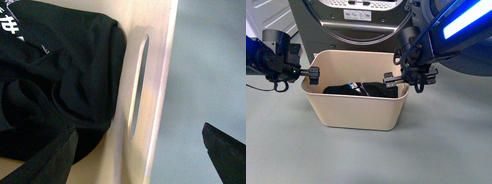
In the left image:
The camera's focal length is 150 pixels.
Query: does the gripper need to shift left to line up with the black clothes at [58, 76]
Result: Yes.
Query: Is the gripper going to be short of the black clothes at [58, 76] even after moving 20 centimetres in the direction it points?
Result: No.
